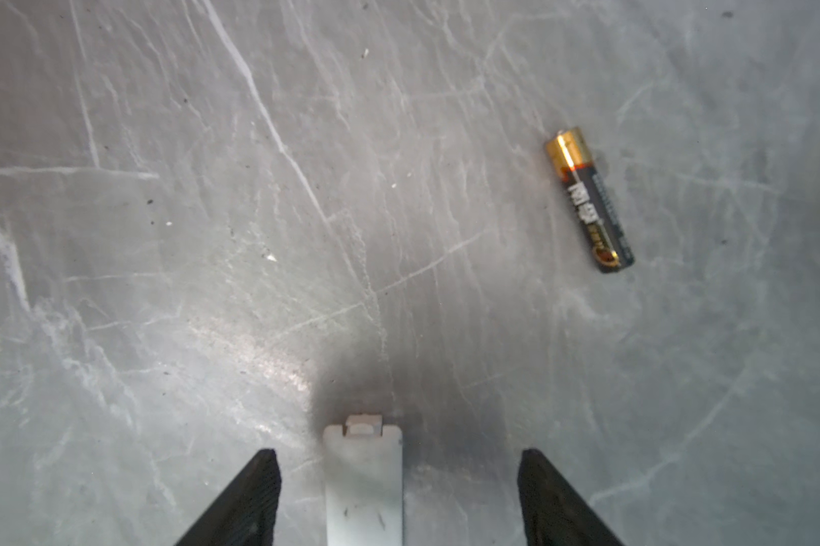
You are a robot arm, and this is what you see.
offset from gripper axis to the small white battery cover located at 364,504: 0.5 in left, 1.0 in down
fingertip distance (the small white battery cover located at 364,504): 1.2 in
